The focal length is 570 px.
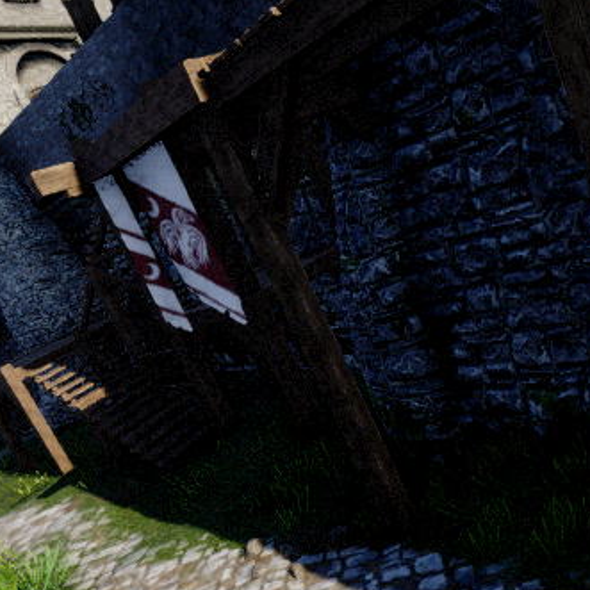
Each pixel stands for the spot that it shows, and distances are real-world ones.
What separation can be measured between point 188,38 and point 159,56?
4.00ft

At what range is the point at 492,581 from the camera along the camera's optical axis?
5670mm

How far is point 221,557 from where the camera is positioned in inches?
332

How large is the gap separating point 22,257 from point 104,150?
14.9 meters

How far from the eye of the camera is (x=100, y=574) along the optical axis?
9879mm

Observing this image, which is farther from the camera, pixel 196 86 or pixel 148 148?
pixel 148 148

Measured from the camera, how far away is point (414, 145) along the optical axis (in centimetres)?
725

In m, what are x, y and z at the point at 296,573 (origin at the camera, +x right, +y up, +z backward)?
(0.09, -3.43, -7.23)

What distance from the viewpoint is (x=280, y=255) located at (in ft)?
21.5

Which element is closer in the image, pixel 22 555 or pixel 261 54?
pixel 261 54

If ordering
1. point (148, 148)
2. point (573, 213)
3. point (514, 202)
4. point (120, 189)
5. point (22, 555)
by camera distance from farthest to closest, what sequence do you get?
1. point (22, 555)
2. point (120, 189)
3. point (148, 148)
4. point (514, 202)
5. point (573, 213)

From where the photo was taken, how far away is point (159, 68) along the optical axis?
1437 centimetres

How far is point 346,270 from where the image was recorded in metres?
8.47

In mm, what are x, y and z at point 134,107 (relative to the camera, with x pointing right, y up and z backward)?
(-1799, 2208, -7042)

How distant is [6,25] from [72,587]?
20700 mm

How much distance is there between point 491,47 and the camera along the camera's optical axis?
6.14m

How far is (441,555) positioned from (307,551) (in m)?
2.05

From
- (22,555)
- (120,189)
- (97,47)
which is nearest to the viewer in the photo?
(120,189)

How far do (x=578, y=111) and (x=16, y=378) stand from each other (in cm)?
1538

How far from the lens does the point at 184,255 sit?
867 centimetres

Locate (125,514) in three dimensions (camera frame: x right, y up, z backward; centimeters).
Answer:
(-319, -431, -1208)

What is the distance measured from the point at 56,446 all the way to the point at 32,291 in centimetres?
721

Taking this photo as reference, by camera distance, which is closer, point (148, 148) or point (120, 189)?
point (148, 148)
